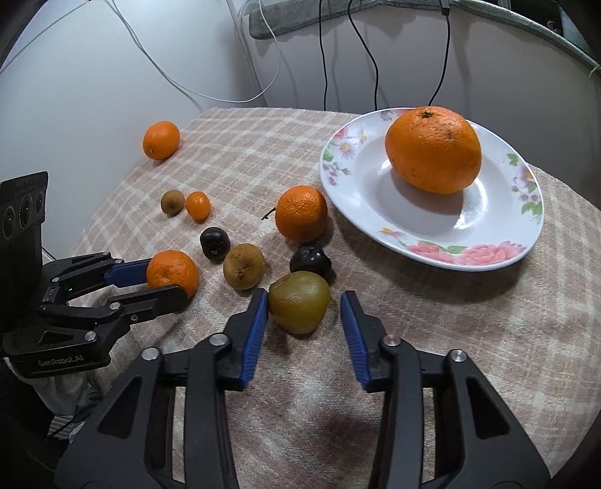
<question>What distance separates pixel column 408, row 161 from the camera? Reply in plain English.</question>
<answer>About 13.1cm.</answer>
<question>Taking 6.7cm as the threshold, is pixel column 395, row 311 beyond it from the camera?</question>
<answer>Yep.</answer>
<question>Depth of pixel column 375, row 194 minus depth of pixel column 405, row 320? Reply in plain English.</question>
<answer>It's 5.1cm farther away.</answer>
